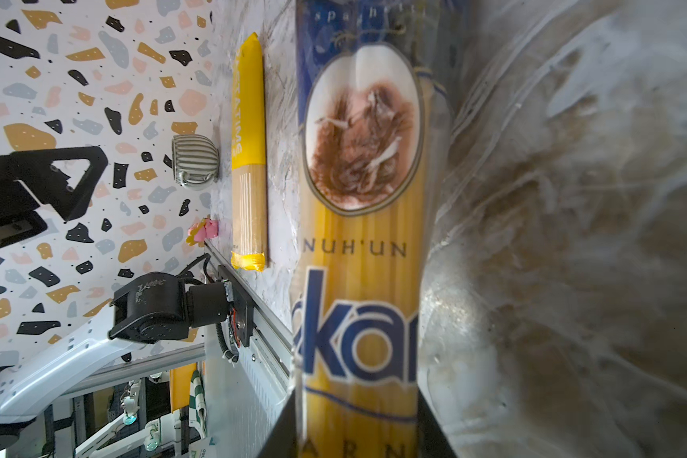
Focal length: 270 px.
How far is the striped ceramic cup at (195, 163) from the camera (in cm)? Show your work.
Physical size: about 10.3 cm
Opposite edges: (195, 134), (195, 189)
Size in the image = 189 - 134 = 55 px
Distance = focal length * physical size / size in the image = 270 * 10.3 / 55 = 50.6 cm
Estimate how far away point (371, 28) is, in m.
0.067
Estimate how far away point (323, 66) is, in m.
0.068
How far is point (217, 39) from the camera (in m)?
0.549
